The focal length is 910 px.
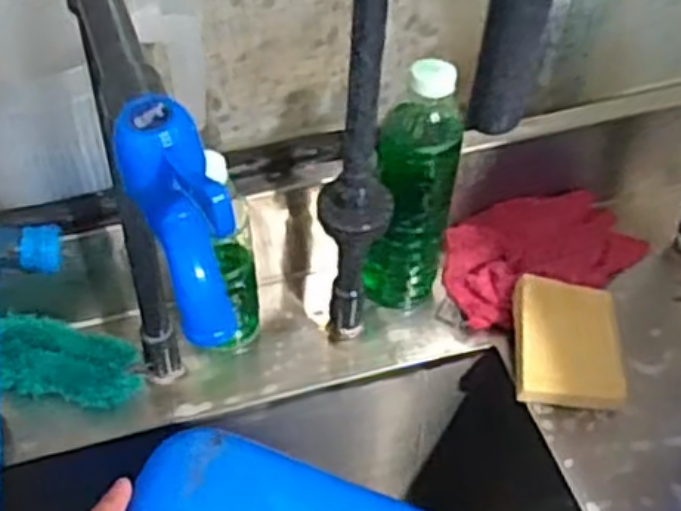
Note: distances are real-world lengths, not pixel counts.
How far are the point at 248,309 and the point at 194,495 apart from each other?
226mm

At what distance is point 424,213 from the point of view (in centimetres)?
70.1

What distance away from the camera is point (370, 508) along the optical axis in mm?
542

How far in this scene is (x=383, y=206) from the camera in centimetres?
62.8

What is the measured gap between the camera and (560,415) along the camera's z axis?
0.695 meters

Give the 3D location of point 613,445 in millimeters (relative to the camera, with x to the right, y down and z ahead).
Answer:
(198, 141, 674)

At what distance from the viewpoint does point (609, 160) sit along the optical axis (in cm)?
86.4

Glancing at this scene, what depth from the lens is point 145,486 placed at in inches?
19.92

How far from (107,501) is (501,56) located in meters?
0.325

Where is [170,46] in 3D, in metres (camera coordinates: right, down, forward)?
(-0.118, -0.141, 0.633)

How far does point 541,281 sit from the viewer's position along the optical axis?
72.1cm

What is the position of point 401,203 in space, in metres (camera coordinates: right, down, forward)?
(0.043, -0.037, 0.699)

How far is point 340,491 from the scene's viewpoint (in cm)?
54.3

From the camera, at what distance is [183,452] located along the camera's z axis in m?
0.522
